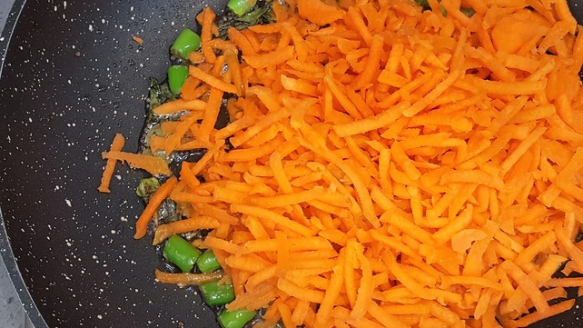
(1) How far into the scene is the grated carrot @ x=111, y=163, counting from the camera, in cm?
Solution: 33.3 centimeters.
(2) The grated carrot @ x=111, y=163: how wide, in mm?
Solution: 4 millimeters.
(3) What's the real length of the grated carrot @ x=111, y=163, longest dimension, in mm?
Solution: 25 millimeters.
